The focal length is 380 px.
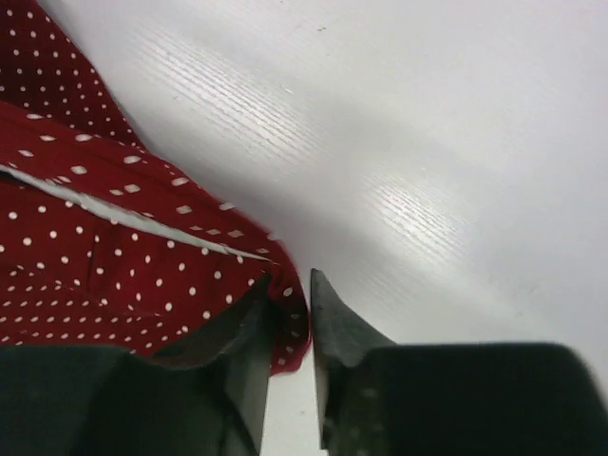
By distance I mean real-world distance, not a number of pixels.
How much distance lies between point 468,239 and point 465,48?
0.459 ft

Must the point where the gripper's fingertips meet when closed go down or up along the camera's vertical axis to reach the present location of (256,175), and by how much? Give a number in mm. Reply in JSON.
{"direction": "up", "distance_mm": 63}

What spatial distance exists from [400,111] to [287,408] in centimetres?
26.1

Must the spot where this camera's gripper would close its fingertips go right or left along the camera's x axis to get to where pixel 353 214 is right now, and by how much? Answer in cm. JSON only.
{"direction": "right", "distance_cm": 4.3}

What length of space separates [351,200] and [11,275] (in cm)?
27.1

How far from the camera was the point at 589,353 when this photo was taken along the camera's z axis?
11.32 inches

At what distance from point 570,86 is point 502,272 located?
142mm

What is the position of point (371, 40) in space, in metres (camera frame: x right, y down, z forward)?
(0.049, -0.140, 0.274)

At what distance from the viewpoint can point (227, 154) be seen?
0.30m

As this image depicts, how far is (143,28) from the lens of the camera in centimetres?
29.1

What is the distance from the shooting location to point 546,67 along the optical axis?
0.871 ft

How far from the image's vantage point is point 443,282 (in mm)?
293

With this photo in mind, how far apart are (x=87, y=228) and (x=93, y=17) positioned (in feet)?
0.55

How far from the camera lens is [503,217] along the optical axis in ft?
0.92

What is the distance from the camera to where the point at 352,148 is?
286mm

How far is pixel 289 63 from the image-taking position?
0.28 meters

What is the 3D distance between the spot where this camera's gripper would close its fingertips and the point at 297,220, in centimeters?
15.2

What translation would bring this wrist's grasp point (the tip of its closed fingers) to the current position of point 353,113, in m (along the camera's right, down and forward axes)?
(0.041, -0.107, 0.133)

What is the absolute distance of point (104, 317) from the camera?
11.00 inches

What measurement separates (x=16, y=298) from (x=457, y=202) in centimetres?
34.4

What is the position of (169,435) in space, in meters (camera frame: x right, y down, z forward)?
(-0.016, 0.024, 0.044)

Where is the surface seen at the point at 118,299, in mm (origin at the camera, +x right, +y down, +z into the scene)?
(-139, 51, 277)
